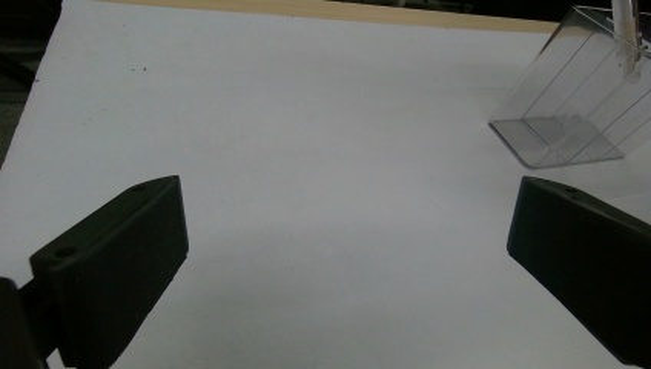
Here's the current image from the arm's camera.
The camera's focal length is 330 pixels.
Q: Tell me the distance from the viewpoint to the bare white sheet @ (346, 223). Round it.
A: ~8 inches
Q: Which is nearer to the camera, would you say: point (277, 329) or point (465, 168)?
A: Point (277, 329)
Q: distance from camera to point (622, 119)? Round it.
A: ~10 inches
